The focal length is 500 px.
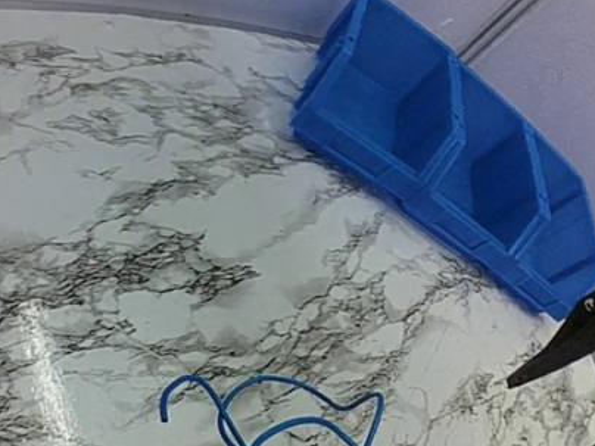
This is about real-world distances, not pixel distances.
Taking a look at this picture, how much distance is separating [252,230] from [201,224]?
4.9 cm

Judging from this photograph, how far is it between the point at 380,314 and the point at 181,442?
234mm

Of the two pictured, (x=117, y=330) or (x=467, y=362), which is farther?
(x=467, y=362)

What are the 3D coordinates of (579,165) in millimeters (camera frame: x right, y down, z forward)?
(478, -103, 750)

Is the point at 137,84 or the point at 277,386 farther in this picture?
the point at 137,84

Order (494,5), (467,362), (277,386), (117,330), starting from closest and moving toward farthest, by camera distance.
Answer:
(117,330), (277,386), (467,362), (494,5)

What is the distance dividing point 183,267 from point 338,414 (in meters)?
0.174

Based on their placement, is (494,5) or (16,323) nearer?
(16,323)

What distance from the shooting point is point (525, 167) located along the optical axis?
1.995 ft

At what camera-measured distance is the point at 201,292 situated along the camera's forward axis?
377 mm

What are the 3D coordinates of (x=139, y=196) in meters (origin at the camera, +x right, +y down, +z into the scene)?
(-0.128, -0.022, 0.389)

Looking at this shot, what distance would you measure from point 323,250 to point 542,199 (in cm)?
29.3

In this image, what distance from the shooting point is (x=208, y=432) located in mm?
321

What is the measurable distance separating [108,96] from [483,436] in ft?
1.655

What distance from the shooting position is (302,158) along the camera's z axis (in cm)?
52.2

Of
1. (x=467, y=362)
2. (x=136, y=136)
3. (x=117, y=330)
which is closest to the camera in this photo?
(x=117, y=330)

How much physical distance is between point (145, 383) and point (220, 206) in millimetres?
172

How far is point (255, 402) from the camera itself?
35.3 centimetres

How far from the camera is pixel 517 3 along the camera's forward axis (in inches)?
30.53

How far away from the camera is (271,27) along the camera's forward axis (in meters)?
0.635

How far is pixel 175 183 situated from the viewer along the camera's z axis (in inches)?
16.37

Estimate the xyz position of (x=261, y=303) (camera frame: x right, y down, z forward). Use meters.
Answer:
(-0.029, 0.066, 0.402)

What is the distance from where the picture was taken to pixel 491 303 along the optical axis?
0.585 m
